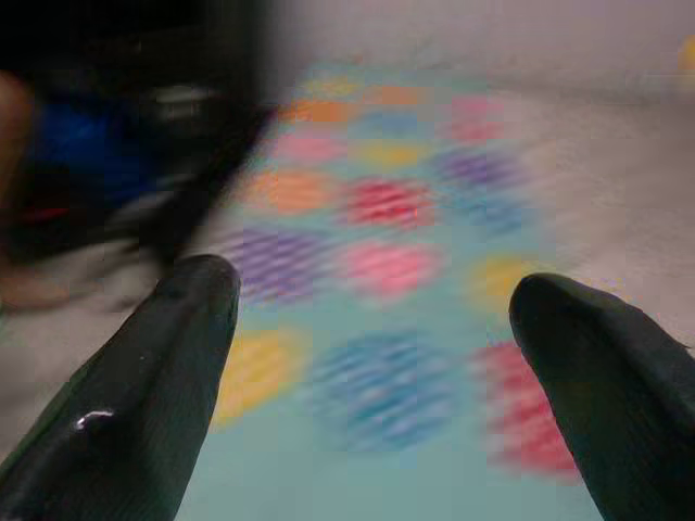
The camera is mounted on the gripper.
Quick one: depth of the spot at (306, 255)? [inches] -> ~23.0 in.
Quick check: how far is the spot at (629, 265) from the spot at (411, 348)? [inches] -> ~16.8 in.
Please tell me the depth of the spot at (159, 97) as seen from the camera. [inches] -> ~38.7 in.
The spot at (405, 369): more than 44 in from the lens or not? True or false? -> False.
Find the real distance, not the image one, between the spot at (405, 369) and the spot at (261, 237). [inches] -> ~10.8 in.
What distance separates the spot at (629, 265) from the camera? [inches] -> ~26.5 in.
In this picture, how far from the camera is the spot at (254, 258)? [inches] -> ~22.2 in.
